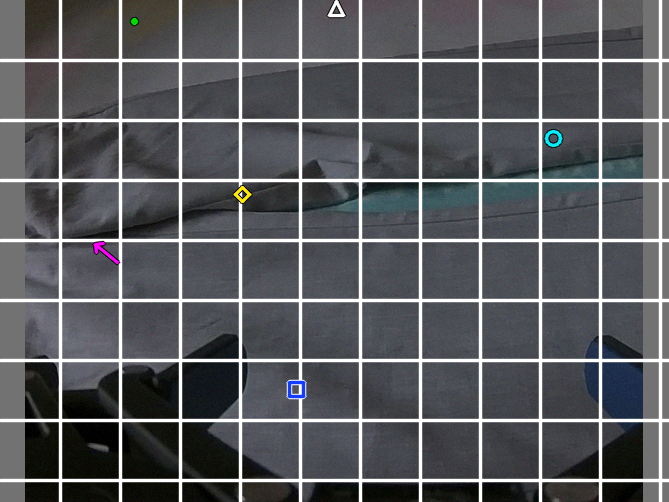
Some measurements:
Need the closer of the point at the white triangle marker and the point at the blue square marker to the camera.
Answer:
the point at the blue square marker
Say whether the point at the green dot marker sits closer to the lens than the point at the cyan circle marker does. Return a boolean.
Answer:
false
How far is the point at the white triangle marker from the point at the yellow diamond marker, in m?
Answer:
around 0.328 m
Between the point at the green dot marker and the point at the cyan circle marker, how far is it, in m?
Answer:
around 0.659 m
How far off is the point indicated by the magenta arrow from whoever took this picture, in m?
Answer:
around 0.375 m
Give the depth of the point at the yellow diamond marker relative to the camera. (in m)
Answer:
around 0.377 m
